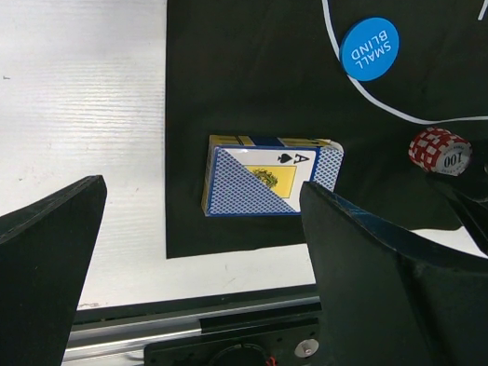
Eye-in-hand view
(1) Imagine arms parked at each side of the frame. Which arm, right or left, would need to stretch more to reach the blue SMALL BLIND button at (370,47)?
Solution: left
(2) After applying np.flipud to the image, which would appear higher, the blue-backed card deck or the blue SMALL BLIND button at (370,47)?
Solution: the blue-backed card deck
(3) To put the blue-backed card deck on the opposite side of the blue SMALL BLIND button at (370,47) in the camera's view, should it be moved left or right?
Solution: right
